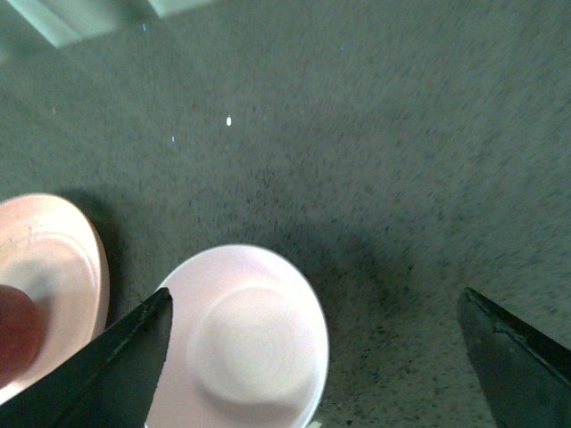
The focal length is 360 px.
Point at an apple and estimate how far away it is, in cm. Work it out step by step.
Location: (20, 321)
Edges: (21, 291), (21, 374)
Span in pixels = 374 - 291 = 83 px
Real span ≈ 6.3 cm
Distance = focal length * real span / span in pixels = 360 * 6.3 / 83 = 27.3 cm
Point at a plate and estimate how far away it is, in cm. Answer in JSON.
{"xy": [52, 254], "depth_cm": 31.8}
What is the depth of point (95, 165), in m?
0.356
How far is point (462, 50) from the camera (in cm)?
27.9
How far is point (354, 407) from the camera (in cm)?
20.1
